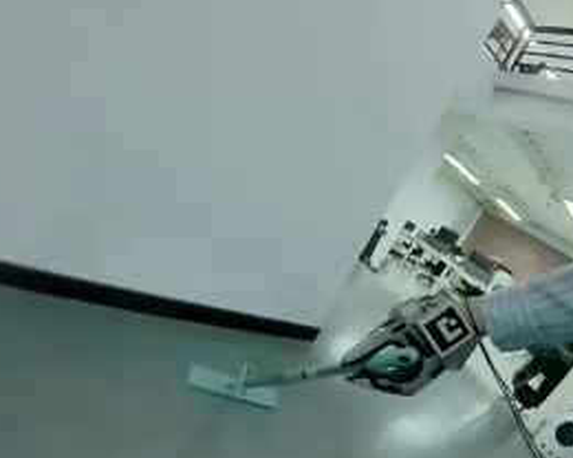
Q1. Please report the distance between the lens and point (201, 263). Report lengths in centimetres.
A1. I'd estimate 152.3 centimetres.

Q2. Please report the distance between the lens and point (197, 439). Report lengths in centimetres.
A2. I'd estimate 96.8 centimetres.

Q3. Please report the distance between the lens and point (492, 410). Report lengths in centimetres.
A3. I'd estimate 219.5 centimetres.

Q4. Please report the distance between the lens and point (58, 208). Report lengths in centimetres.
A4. I'd estimate 122.8 centimetres.

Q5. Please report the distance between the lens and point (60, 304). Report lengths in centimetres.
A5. I'd estimate 127.4 centimetres.

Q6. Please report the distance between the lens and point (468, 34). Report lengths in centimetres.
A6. I'd estimate 149.4 centimetres.

